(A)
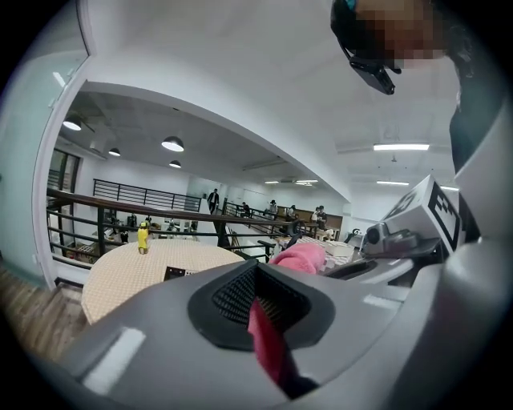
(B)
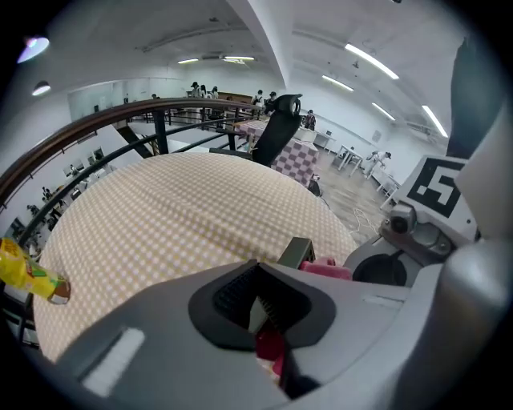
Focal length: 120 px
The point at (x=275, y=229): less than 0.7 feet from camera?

Nope.

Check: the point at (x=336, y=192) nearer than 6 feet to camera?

Nope.

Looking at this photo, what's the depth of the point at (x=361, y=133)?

It's about 15.0 feet away.

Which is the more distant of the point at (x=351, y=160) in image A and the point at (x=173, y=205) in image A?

The point at (x=173, y=205) in image A is the farther one.

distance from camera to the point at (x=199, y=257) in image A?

Looks like 2.7 feet.

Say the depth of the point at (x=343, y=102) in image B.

Estimated at 13.4 feet.

